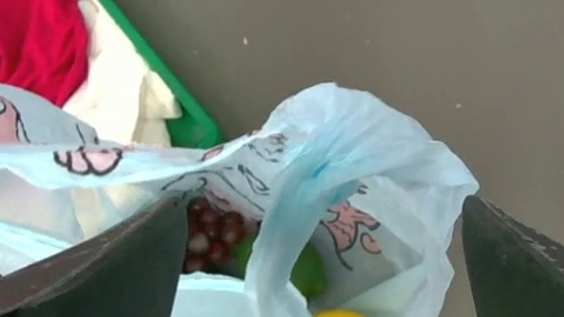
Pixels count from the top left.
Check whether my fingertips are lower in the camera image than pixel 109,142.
yes
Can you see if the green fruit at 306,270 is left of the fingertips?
yes
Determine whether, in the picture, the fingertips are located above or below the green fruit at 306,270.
above
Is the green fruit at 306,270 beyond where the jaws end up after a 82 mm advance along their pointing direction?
yes
